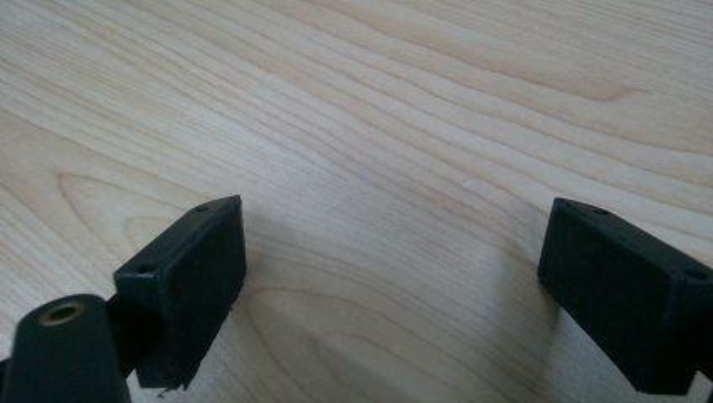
### How far does the camera sit from the spot at (x=392, y=345)?
Approx. 93 mm.

### How far does the spot at (x=634, y=71) lie from the point of view of this shot?
Approx. 136 mm.

### The spot at (x=580, y=336) is how far from the camera?
Approx. 94 mm.

### quick check: the spot at (x=177, y=375) or the spot at (x=624, y=217) closer to cam?
The spot at (x=177, y=375).

### Is the spot at (x=274, y=141) more distant from the camera than 210 mm?
No.

